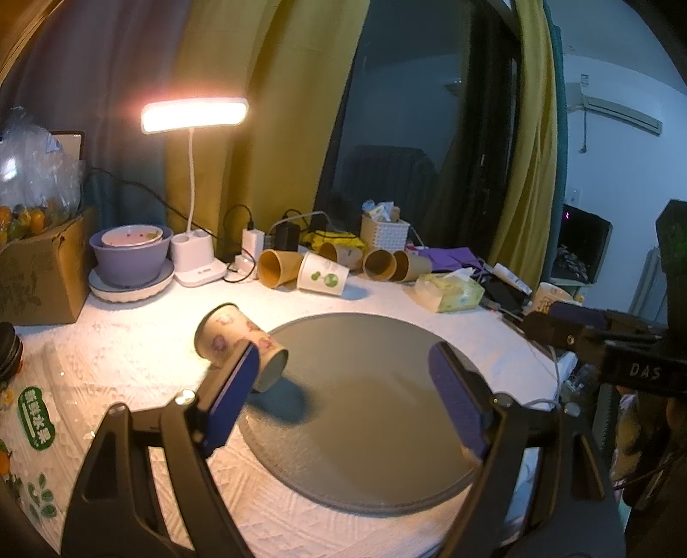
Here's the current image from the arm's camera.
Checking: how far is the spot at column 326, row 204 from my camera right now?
67.3 cm.
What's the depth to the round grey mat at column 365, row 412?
24.3 cm.
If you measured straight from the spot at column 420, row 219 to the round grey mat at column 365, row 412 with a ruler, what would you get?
97.8 cm.
